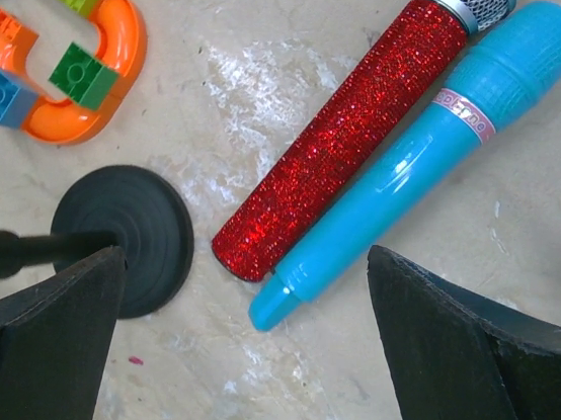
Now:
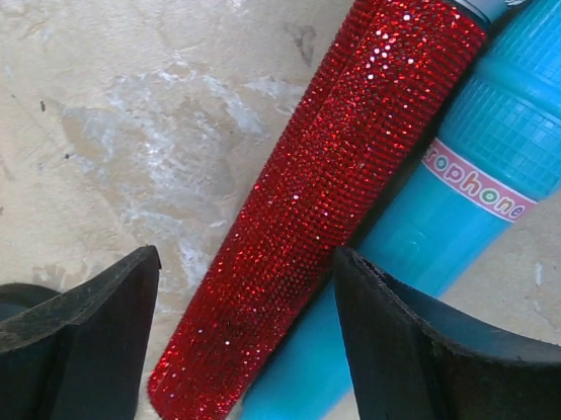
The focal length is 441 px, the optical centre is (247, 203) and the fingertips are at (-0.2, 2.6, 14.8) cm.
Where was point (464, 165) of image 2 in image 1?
[454, 95]
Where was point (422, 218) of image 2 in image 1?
[423, 131]
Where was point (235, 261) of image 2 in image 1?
[293, 160]
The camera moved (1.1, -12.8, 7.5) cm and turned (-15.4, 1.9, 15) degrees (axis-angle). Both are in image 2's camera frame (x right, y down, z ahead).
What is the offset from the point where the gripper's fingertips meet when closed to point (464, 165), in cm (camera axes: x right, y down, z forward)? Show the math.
In image 1: (454, 95)
Lens distortion: small
Corrected for the turn = (454, 95) rotated by (15.4, -1.9, -15) degrees = (407, -96)
Parallax in y = -96 − 165 = -261 px
Pixels from centre = -96 − 203 = -299 px
Depth = (focal length × move down − pixels from centre × move ahead) ÷ parallax = (441 × (-12.8) − (-299) × 7.5) ÷ (-261) = (-5644.8 − (-2242.5)) ÷ (-261) = -3402.3 ÷ (-261) = 13.0 cm
Right of the camera = (x − centre x) × depth ÷ focal length = (464 − 247) × 13.0 ÷ 441 = 6.4 cm
Down from the camera = (y − centre y) × depth ÷ focal length = (165 − 203) × 13.0 ÷ 441 = -1.1 cm
Offset = (right, down, depth) − fingertips = (6.4, -1.1, 13.0) − (-0.2, 2.6, 14.8) = (6.6, -3.7, -1.8) cm
Is that point where the fingertips would close? no
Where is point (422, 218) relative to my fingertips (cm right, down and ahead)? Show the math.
In image 1: (423, 131)
Lens distortion: small
Corrected for the turn = (423, 131) rotated by (15.4, -1.9, -15) degrees = (380, -44)
Parallax in y = -44 − 218 = -262 px
Pixels from centre = -44 − 203 = -247 px
Depth = (focal length × move down − pixels from centre × move ahead) ÷ parallax = (441 × (-12.8) − (-247) × 7.5) ÷ (-262) = (-5644.8 − (-1852.5)) ÷ (-262) = -3792.3 ÷ (-262) = 14.5 cm
Right of the camera = (x − centre x) × depth ÷ focal length = (422 − 247) × 14.5 ÷ 441 = 5.8 cm
Down from the camera = (y − centre y) × depth ÷ focal length = (218 − 203) × 14.5 ÷ 441 = 0.5 cm
Offset = (right, down, depth) − fingertips = (5.8, 0.5, 14.5) − (-0.2, 2.6, 14.8) = (6.0, -2.1, -0.3) cm
Is that point where the fingertips would close? no
